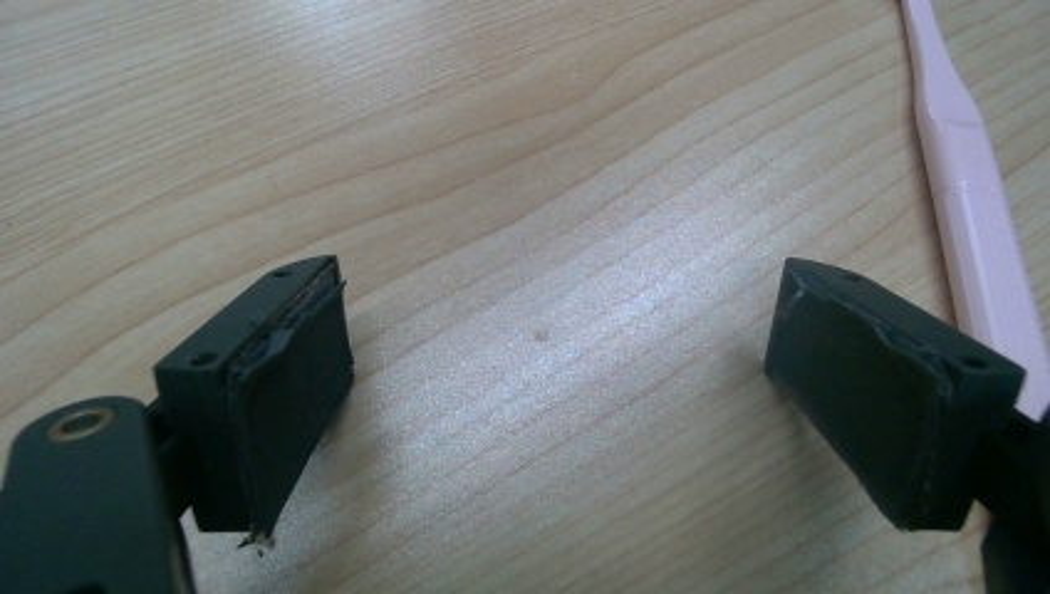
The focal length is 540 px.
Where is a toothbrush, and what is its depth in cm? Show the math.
Pixel: (971, 211)
Edge pixels: (938, 217), (1007, 198)
Apparent size = √((1007 - 938)² + (217 - 198)²) = 72 px
Real size ≈ 1.6 cm
Depth = focal length × real size / apparent size = 540 × 1.6 / 72 = 12.0 cm
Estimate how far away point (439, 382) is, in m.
0.104
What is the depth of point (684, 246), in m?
0.117
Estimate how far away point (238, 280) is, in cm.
11.1
